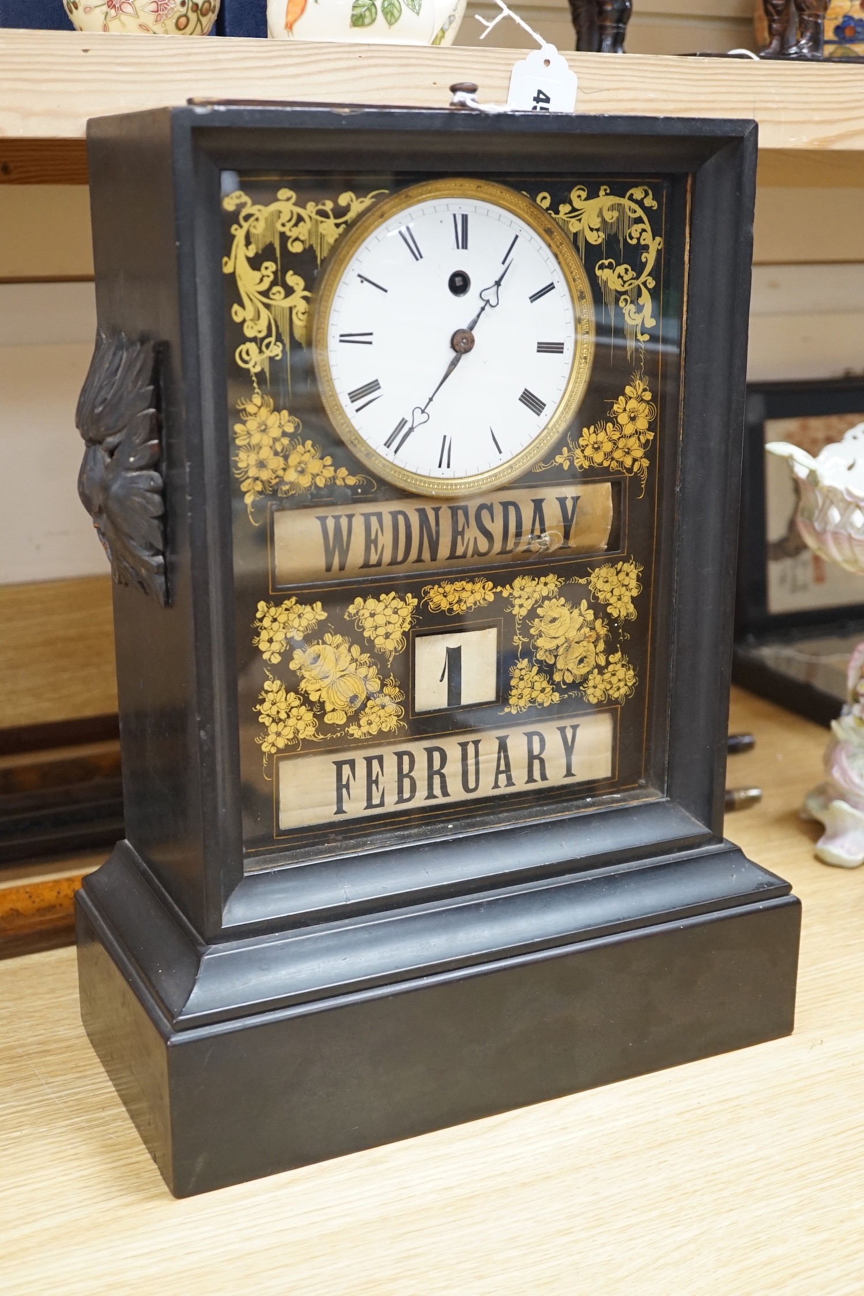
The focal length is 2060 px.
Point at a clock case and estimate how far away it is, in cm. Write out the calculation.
Position in the image: (451, 913)
Endpoints: (404, 112), (404, 1130)
Size in pixels = 1130 - 112 = 1018 px
True size ≈ 49.7 cm
Depth = focal length × true size / size in pixels = 2060 × 49.7 / 1018 = 100.6 cm
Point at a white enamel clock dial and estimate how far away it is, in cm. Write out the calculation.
Position in the image: (452, 336)
Endpoints: (432, 494), (473, 180)
Size in pixels = √((473 - 432)² + (494 - 180)²) = 317 px
True size ≈ 15.1 cm
Depth = focal length × true size / size in pixels = 2060 × 15.1 / 317 = 98.1 cm
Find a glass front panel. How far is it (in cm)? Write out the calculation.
Position in the image: (446, 499)
Endpoints: (415, 836), (472, 178)
Size in pixels = √((472 - 415)² + (836 - 178)²) = 660 px
True size ≈ 32.3 cm
Depth = focal length × true size / size in pixels = 2060 × 32.3 / 660 = 100.8 cm
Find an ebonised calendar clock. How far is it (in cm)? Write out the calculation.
Position in the image: (420, 617)
Endpoints: (404, 1130), (427, 112)
Size in pixels = √((427 - 404)² + (1130 - 112)²) = 1018 px
True size ≈ 49.7 cm
Depth = focal length × true size / size in pixels = 2060 × 49.7 / 1018 = 100.6 cm
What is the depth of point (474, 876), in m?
1.03
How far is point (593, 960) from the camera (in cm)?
103.4
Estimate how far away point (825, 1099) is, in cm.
103.9
